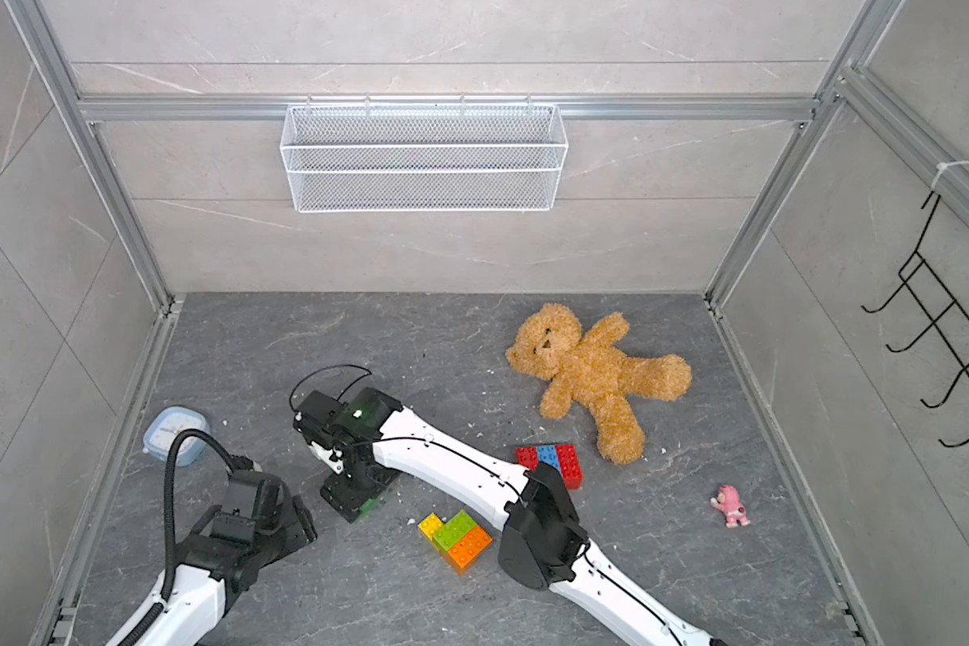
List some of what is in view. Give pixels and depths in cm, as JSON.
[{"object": "pink small toy", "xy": [726, 498], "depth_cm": 91.9}, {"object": "white wire mesh basket", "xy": [503, 164], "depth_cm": 90.0}]
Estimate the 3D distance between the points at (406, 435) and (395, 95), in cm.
56.2
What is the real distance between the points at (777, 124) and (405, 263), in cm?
69.5
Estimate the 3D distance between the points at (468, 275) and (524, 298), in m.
0.13
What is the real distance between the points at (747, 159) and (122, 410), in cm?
123.4
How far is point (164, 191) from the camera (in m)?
1.07
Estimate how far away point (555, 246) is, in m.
1.18
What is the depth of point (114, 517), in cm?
93.1
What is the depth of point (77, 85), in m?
0.92
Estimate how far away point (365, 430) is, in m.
0.69
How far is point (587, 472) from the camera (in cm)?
97.0
